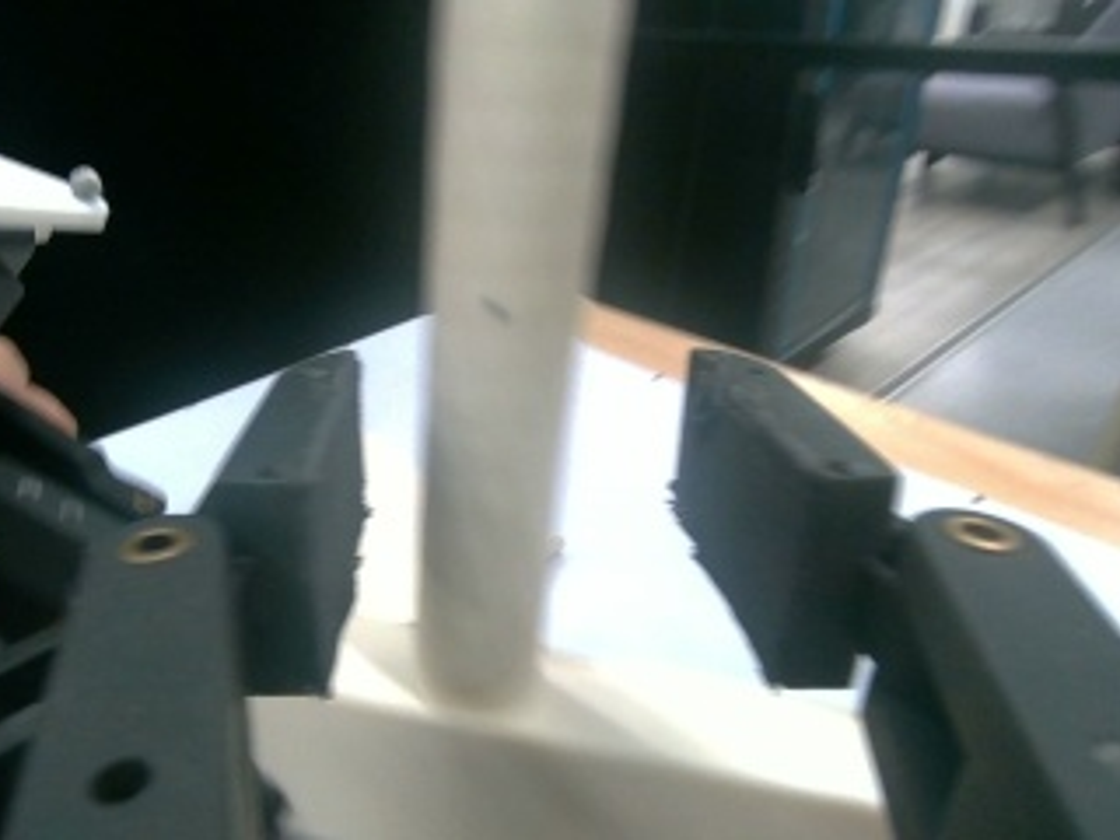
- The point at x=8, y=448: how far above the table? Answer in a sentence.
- It's 5.8 in up.
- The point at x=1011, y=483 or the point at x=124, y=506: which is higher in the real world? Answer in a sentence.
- The point at x=124, y=506 is higher.
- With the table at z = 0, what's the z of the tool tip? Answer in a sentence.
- I'd estimate 6.8 in.
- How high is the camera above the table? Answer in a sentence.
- The camera is at 9.2 in.
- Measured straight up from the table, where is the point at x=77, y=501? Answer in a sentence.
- Its height is 5.5 in.
